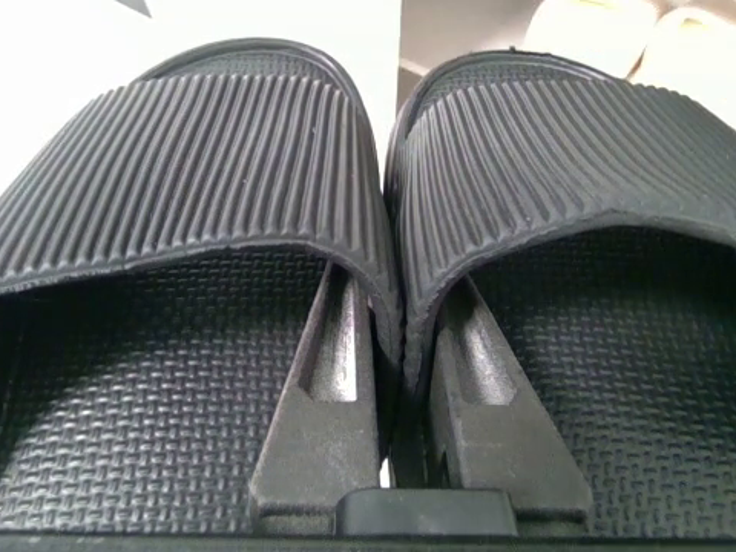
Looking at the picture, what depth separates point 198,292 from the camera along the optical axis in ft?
0.36

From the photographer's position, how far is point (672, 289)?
0.360ft

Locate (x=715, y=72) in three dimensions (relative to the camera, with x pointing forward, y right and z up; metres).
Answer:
(0.414, 0.284, 0.167)

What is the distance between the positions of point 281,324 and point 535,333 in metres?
0.05

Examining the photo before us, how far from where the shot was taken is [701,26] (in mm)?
410

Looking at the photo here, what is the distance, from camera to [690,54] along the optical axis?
1.362ft

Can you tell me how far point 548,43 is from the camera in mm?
435

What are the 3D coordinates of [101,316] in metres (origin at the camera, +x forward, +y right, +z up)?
(0.102, -0.055, -0.008)

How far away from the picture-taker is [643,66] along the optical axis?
0.43 m

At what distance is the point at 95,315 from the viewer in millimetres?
102

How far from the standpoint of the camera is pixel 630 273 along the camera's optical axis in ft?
0.37

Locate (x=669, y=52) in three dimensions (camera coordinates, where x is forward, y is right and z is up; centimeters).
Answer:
(41.9, 25.0, 18.6)

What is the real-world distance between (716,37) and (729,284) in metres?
0.41

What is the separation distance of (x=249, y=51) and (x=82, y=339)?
0.09m

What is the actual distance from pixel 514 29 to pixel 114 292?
48.1 centimetres

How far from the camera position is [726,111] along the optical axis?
0.42 meters
